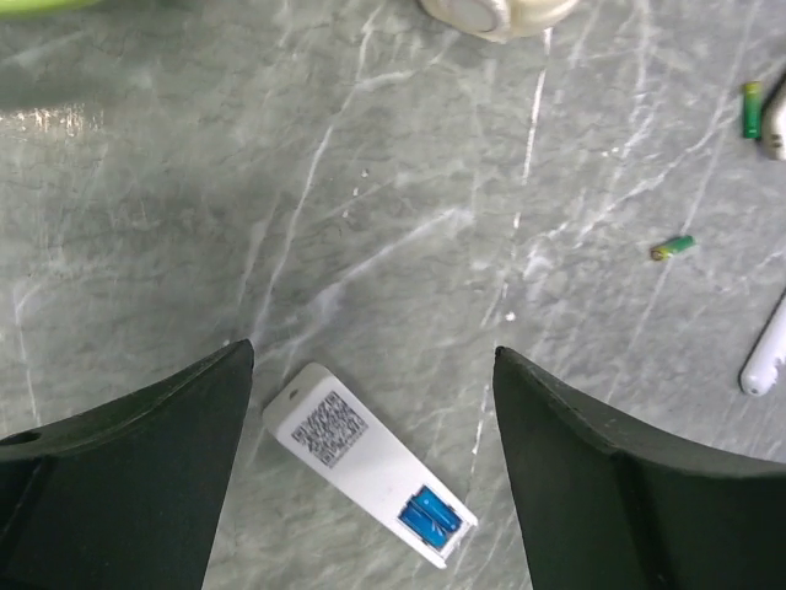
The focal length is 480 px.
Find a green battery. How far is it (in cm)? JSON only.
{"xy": [752, 91], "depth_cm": 37.5}
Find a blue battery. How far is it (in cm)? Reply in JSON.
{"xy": [426, 500], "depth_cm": 25.2}
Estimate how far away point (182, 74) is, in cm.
16.7
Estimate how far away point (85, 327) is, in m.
0.168
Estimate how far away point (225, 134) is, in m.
0.179
